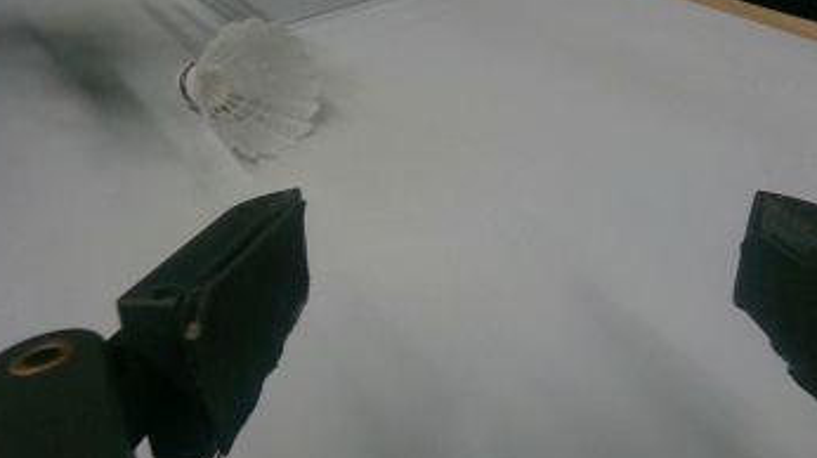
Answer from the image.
The breadth of the shuttlecock is about 5.9 centimetres.
